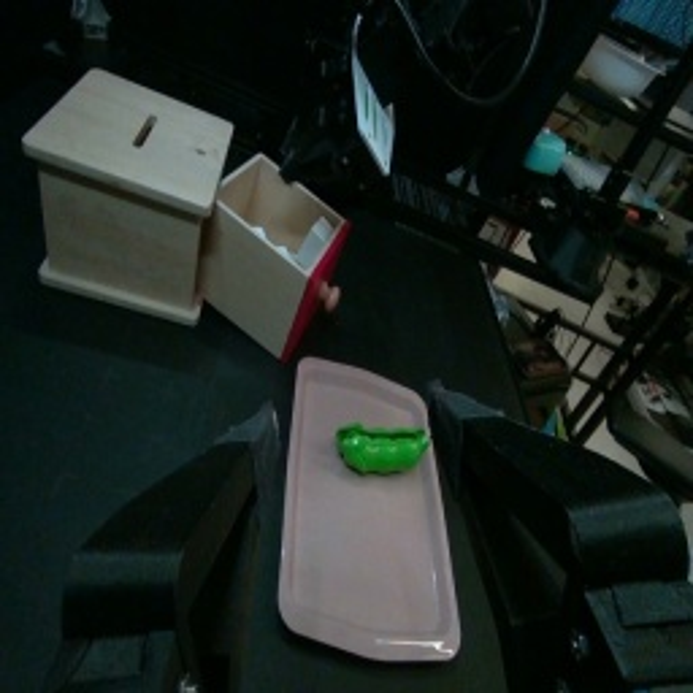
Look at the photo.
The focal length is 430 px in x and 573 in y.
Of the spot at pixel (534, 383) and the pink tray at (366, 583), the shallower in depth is the pink tray at (366, 583).
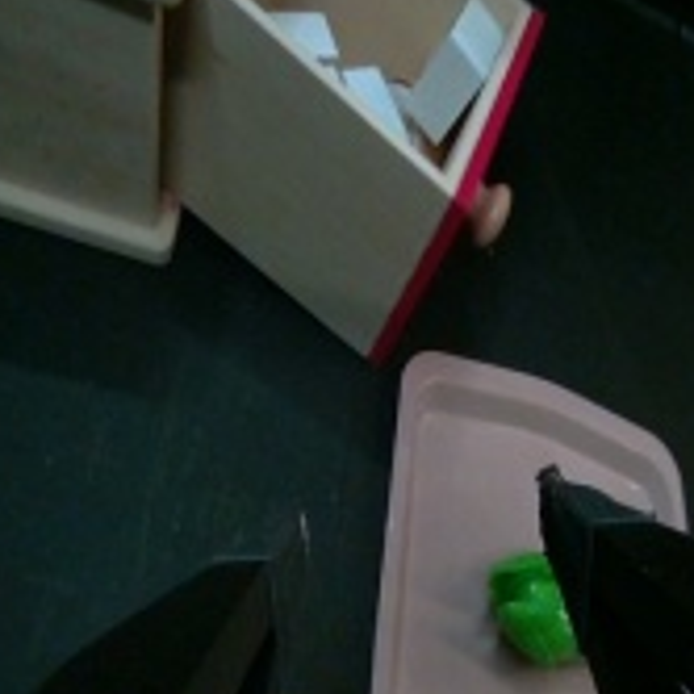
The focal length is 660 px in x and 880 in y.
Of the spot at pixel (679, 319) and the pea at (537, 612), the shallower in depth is the pea at (537, 612).
